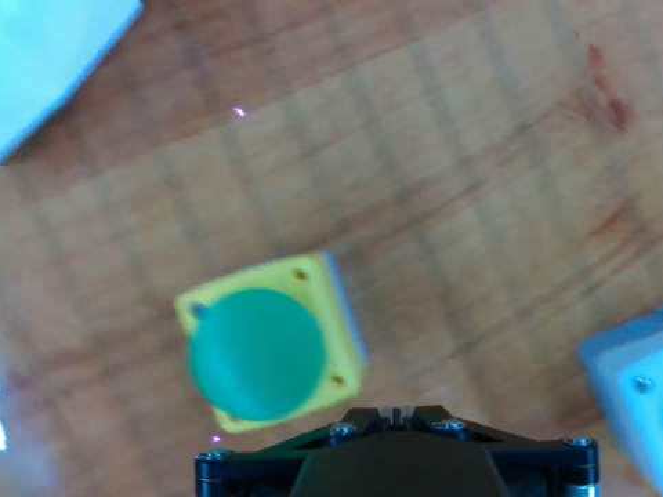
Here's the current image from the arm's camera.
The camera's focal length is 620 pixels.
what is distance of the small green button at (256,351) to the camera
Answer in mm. 282 millimeters
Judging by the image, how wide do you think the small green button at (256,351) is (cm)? 6.1 centimeters
